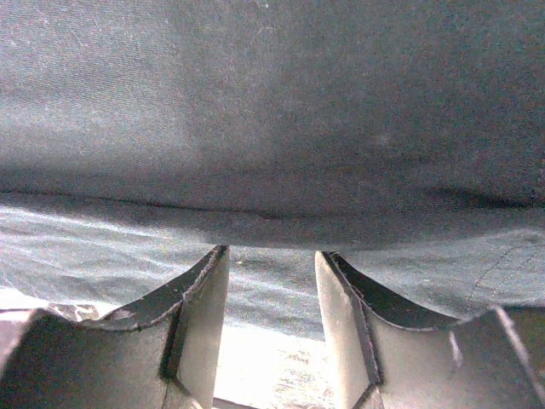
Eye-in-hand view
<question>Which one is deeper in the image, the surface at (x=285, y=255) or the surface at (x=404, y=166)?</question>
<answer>surface at (x=285, y=255)</answer>
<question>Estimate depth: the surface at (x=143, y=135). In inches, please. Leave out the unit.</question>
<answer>5.0</answer>
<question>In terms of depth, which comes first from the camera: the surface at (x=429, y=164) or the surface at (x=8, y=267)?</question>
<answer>surface at (x=429, y=164)</answer>
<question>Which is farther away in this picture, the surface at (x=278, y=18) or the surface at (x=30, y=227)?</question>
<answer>surface at (x=30, y=227)</answer>
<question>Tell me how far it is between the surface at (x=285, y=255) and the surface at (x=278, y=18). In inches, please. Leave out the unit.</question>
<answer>3.9</answer>
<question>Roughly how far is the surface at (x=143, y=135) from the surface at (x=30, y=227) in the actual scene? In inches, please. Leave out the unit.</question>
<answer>4.7</answer>
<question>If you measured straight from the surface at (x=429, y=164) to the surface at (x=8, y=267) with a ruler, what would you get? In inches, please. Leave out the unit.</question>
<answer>11.3</answer>
